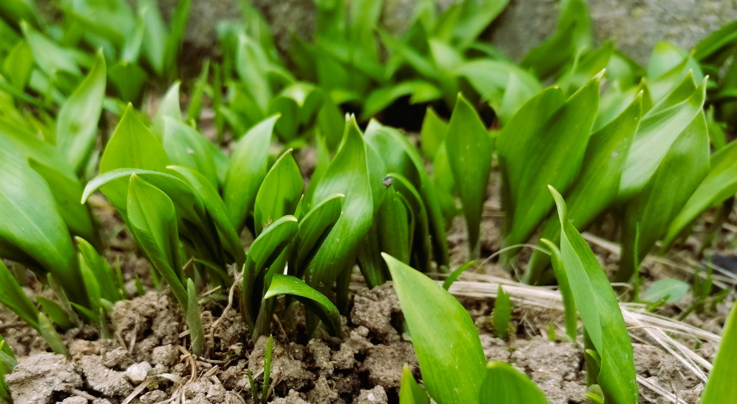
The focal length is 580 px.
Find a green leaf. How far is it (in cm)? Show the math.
Position in the image: (593, 181)
Opposite edges: (531, 283), (640, 96)
Apparent size = sqrt((640 - 531)^2 + (283 - 96)^2) = 216 px
True size: about 12.0 cm
Distance = focal length * true size / apparent size = 580 * 12.0 / 216 = 32.2 cm
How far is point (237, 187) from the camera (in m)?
0.330
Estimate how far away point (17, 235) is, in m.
0.293
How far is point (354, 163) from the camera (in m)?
0.289
